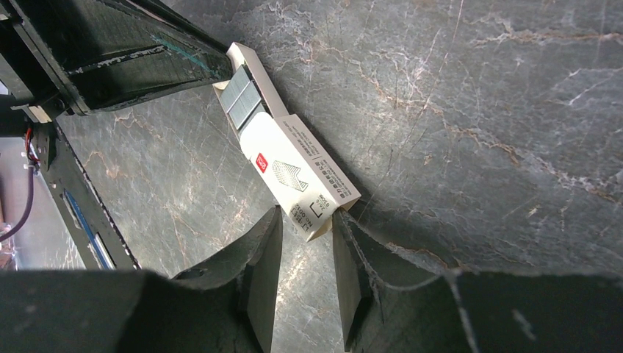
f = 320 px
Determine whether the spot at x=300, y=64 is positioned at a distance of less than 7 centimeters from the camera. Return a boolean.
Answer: False
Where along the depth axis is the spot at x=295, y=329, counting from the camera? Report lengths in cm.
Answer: Approx. 18.6 centimeters
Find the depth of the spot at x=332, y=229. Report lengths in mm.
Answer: Approx. 161 millimeters
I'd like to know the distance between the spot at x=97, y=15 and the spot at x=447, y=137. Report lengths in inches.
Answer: Approx. 6.8 inches
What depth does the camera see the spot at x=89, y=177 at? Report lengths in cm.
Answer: Approx. 37.6 centimeters
